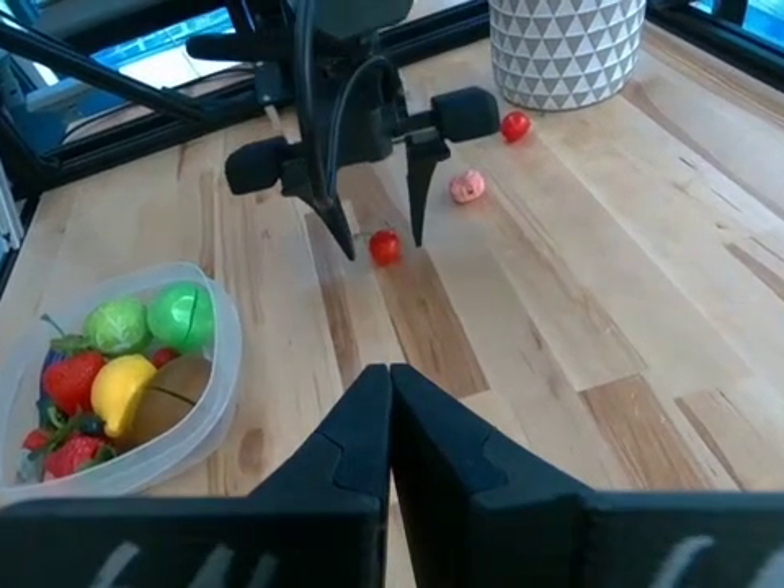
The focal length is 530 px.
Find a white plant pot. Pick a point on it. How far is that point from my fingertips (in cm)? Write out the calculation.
Where the fingertips would meet: at (394, 388), depth ≈ 10.9 cm
White plant pot: at (562, 51), depth ≈ 45.7 cm
Ahead = object depth - fingertip depth = 45.7 - 10.9 = 34.8 cm
Right of the fingertips ≈ 17.9 cm
Down from the fingertips ≈ -23.2 cm
Total distance = √(ahead² + right² + down²) = √(34.8² + 17.9² + (-23.2)²) = 45.5 cm
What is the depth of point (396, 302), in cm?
39.1
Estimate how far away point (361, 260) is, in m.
0.43
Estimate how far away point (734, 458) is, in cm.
26.4
